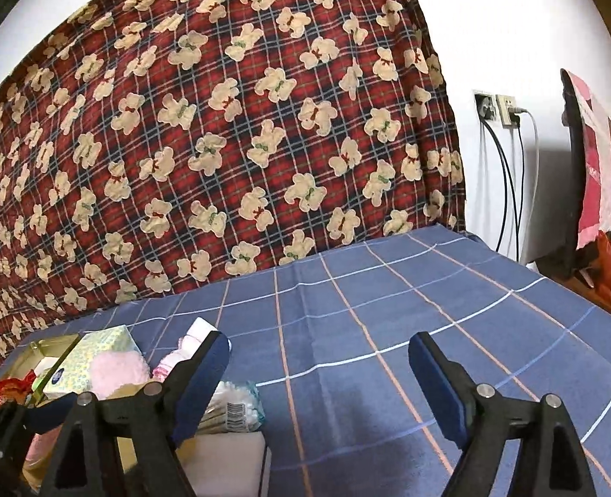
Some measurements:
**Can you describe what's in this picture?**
A robot gripper's two dark fingers reach over a blue checked surface with a cluster of small packages and soft items at the left, while a teddy bear patterned plaid cloth stands behind it and cords hang from a wall outlet at the right.

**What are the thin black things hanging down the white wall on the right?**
Power cords

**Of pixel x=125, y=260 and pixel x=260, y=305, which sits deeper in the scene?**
pixel x=125, y=260

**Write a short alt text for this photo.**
A blue plaid surface with a small pile of items on it, in front of a red plaid fabric printed with teddy bears.

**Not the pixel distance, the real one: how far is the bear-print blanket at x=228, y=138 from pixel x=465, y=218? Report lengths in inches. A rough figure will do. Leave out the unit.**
20

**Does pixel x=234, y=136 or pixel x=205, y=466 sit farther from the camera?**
pixel x=234, y=136

